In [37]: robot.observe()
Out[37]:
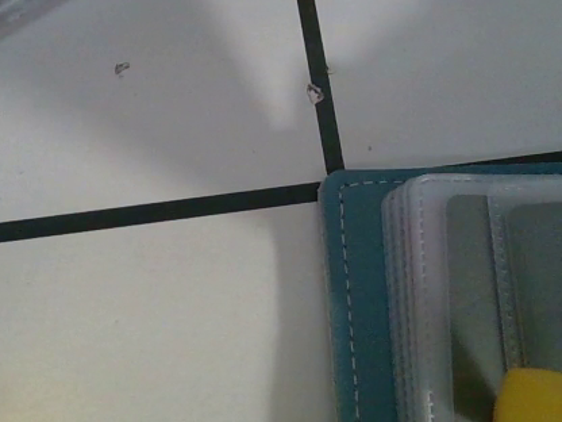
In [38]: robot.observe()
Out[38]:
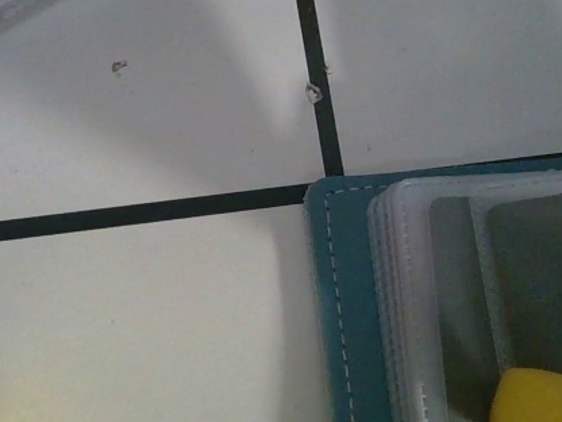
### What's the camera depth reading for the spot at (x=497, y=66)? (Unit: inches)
4.8 in

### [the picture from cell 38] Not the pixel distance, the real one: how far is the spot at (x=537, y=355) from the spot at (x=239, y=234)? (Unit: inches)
2.3 in

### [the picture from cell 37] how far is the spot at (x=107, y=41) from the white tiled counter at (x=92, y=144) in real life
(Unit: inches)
0.9 in

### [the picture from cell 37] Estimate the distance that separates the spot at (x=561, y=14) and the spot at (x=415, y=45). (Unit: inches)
1.4 in

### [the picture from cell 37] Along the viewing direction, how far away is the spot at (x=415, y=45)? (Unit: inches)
4.7 in

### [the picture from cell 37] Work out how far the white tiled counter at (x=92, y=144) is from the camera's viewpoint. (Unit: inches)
4.2 in

